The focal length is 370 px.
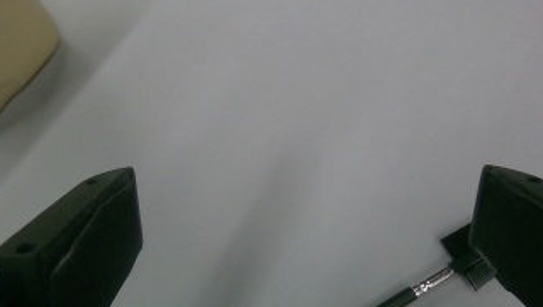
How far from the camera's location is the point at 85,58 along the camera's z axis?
0.201 metres

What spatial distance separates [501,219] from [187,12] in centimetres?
19.0

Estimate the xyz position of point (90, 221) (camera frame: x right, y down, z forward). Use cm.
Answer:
(-3.5, 1.3, 7.0)

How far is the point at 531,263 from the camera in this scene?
7.5 cm

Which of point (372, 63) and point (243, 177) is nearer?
point (243, 177)

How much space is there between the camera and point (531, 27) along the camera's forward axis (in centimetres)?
21.4

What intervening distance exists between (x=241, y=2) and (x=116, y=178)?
0.163 meters

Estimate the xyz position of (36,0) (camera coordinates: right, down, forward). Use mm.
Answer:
(-116, -75, 180)

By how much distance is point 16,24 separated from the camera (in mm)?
168

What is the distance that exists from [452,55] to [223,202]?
0.150m

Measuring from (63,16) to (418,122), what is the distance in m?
0.206

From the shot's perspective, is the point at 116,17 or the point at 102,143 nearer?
the point at 102,143

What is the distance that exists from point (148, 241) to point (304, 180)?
0.258ft

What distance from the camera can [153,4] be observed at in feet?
0.701

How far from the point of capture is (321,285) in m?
0.164

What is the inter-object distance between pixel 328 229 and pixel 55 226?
0.128 meters

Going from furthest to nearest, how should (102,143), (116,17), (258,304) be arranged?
(116,17) → (102,143) → (258,304)

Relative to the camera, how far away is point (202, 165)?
0.595 feet

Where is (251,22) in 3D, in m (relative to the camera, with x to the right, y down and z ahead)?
(-0.011, -0.075, 0.211)

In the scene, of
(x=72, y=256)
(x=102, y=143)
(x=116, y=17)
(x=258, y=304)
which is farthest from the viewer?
(x=116, y=17)

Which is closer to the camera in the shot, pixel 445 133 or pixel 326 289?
pixel 326 289

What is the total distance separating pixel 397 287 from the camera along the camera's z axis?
16.4 centimetres

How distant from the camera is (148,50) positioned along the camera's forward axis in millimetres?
203
